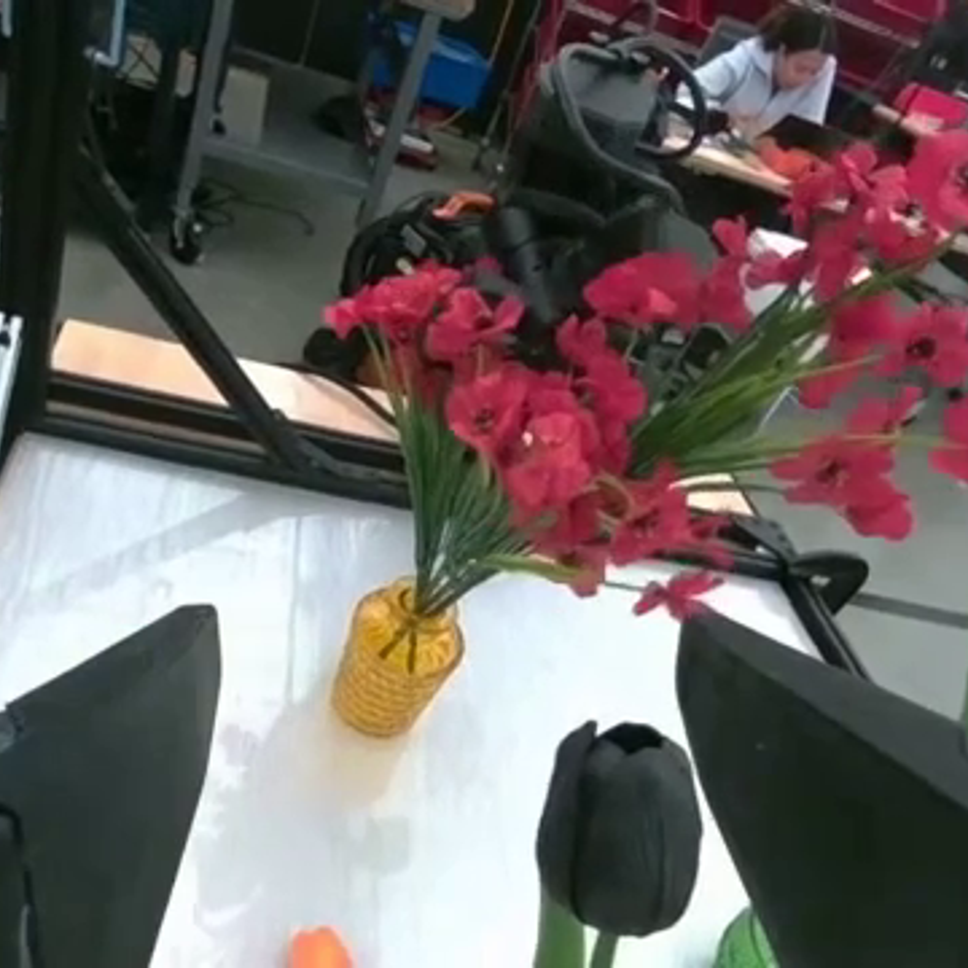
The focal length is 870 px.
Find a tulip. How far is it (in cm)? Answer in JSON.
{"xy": [622, 818], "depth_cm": 17.5}
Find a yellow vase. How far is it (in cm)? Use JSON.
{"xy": [401, 657], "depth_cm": 52.4}
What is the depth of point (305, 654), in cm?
60.3
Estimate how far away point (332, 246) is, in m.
3.217
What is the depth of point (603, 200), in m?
0.429
